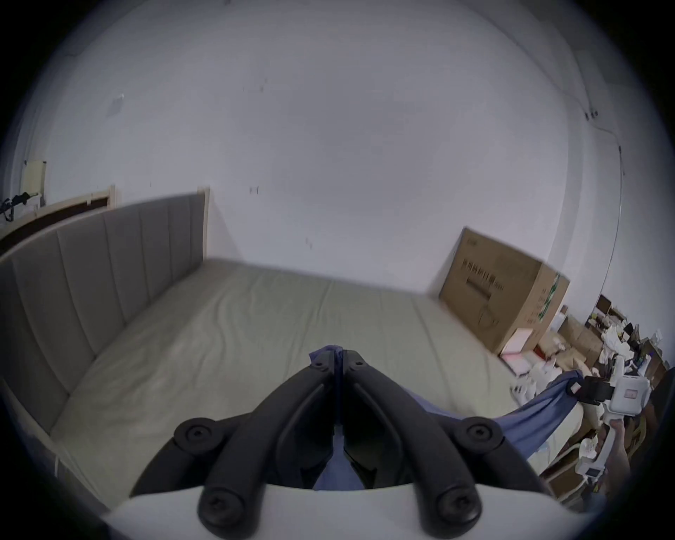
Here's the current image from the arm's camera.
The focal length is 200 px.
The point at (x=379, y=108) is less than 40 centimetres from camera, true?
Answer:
No
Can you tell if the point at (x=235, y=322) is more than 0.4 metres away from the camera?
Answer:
Yes
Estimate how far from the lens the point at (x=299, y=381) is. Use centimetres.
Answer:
7.7
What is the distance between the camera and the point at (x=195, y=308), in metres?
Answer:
0.585
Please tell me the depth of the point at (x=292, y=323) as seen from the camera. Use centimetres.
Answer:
66.9
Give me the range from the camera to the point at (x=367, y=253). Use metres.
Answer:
1.103
